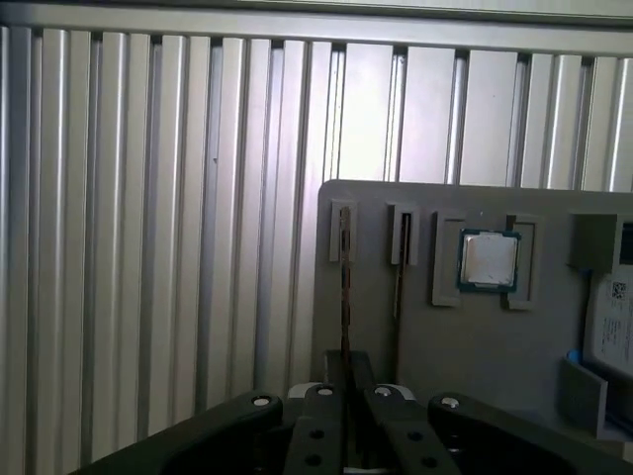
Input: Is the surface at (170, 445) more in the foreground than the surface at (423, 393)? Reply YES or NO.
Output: YES
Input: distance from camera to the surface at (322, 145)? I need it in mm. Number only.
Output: 252
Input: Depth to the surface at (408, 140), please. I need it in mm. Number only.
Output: 249
